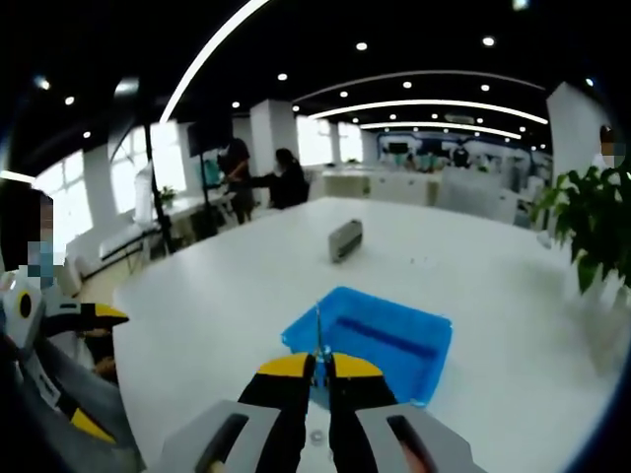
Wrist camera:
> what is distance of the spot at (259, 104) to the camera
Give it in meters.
2.953
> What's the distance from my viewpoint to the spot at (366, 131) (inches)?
196.2
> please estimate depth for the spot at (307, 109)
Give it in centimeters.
430.2
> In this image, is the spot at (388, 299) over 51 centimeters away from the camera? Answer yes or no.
no
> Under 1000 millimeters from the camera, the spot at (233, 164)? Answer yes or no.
no
